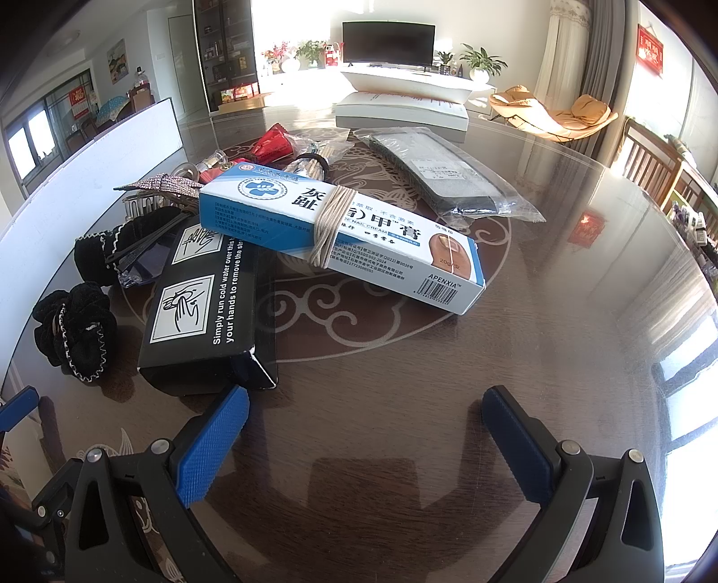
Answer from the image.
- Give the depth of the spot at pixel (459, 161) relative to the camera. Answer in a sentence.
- The z-distance from the camera to the spot at pixel (459, 161) is 9.1 in.
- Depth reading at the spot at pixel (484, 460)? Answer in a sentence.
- The photo places the spot at pixel (484, 460) at a depth of 3.8 in.
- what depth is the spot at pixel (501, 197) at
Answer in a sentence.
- The depth at the spot at pixel (501, 197) is 7.5 in.
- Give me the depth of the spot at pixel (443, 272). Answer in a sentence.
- The depth of the spot at pixel (443, 272) is 4.6 in.
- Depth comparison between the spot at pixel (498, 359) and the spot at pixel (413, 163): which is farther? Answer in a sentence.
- Between the spot at pixel (413, 163) and the spot at pixel (498, 359), the one that lies farther from the camera is the spot at pixel (413, 163).
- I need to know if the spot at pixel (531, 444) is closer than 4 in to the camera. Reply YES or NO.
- YES.
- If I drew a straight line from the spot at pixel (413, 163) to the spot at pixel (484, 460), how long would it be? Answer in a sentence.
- Measured in 3D, the distance from the spot at pixel (413, 163) to the spot at pixel (484, 460) is 9.1 in.
